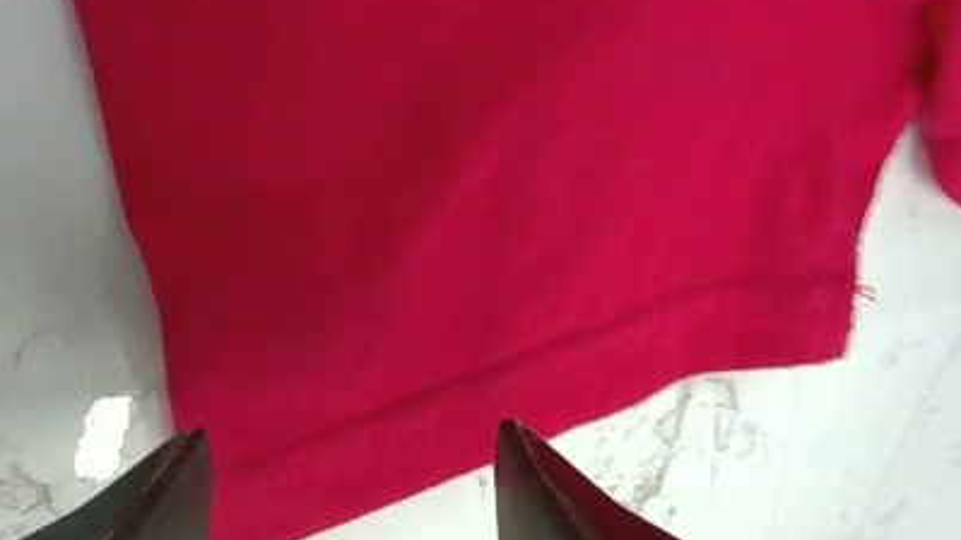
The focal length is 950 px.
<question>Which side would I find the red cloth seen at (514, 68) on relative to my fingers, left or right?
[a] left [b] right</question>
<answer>[b]</answer>
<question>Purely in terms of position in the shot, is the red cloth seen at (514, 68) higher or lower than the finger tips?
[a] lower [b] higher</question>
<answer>[b]</answer>
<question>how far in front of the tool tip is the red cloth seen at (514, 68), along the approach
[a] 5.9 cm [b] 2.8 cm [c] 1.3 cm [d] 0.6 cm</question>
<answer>[a]</answer>
